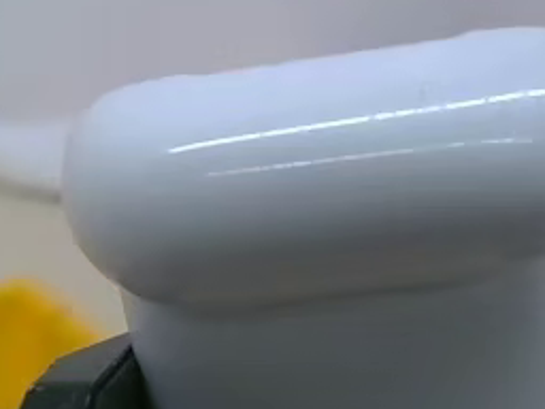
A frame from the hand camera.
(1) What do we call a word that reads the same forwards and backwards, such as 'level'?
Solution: A word that reads the same in both directions is called a palindrome.
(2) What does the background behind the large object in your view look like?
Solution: It is a blurry, plain background in pale grey and beige tones.
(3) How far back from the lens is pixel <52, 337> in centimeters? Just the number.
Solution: 30.9
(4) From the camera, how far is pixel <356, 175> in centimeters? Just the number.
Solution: 7.4
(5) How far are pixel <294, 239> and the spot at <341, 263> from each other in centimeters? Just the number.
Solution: 0.5
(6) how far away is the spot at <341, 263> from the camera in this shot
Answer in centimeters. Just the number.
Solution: 7.7
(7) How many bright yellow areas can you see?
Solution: One
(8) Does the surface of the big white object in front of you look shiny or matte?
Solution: Shiny
